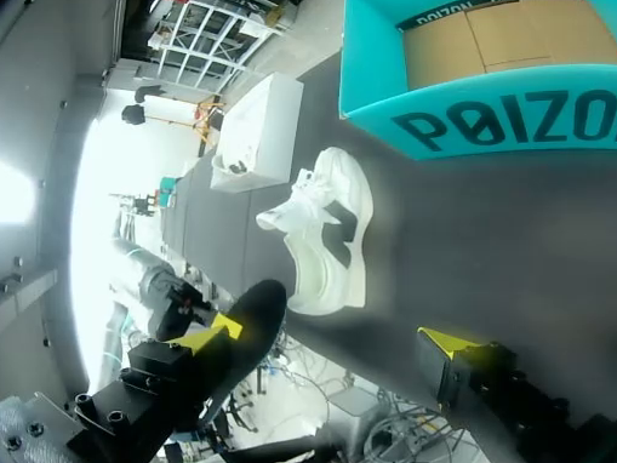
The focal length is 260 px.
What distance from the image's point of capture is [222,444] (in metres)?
2.562

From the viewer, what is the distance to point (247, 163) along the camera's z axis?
2.298 ft

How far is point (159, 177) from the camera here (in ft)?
13.539

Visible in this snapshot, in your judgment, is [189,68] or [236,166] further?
[189,68]

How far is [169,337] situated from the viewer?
0.341 meters

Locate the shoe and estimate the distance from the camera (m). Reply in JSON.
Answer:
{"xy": [329, 238], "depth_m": 0.384}

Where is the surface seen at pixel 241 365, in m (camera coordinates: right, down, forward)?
(-0.093, 0.179, 0.304)

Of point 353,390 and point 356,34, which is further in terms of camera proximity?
point 353,390

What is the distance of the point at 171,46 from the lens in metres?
2.781

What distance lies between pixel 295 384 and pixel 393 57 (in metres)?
2.141

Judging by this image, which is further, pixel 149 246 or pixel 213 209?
pixel 149 246

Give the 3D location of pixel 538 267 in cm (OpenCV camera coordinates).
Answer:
(26.1, 3.9, 20.1)

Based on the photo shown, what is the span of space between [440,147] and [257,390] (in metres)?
2.716

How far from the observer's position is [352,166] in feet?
1.377

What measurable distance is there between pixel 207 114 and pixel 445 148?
537.8 cm

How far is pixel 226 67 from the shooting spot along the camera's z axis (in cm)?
421.4

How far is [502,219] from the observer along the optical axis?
0.245 metres

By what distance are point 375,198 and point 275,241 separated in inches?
12.62
